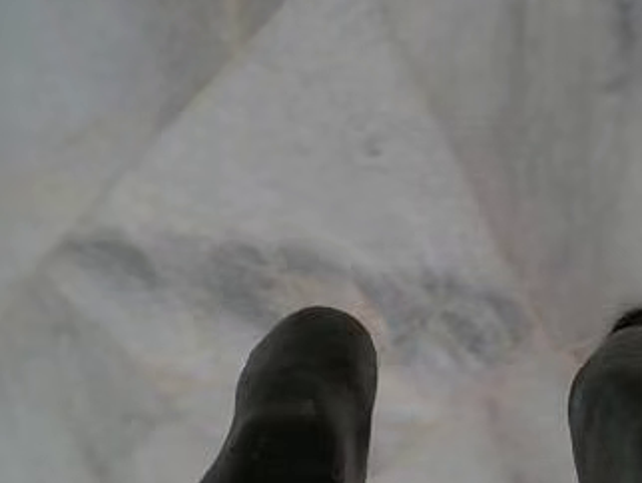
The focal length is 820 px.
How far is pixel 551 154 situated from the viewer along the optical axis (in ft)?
2.064

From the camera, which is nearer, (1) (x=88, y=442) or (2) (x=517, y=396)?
(2) (x=517, y=396)

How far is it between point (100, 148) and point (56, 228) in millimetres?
76

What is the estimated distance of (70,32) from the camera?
2.324ft

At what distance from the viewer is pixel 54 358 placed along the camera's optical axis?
70.7 centimetres

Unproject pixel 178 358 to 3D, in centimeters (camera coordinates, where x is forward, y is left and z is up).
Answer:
(68.4, 11.7, -9.9)

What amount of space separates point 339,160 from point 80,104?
21.9cm

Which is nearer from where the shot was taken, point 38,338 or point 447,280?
point 447,280

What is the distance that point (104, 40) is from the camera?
702 millimetres

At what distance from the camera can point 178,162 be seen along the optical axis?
2.255ft

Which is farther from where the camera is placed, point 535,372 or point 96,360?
point 96,360

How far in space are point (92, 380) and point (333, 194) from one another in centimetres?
25.7

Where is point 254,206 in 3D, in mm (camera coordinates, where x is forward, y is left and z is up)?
(674, 52, 26)

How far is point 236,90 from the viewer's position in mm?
679

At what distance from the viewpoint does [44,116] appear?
711mm

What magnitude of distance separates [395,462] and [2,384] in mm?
343

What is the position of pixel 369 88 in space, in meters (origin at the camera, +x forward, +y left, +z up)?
(0.658, -0.040, 0.119)

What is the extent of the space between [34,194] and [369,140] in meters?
0.283

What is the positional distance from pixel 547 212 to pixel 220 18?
0.993 ft

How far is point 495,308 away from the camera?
632mm

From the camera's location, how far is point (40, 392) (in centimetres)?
70.9
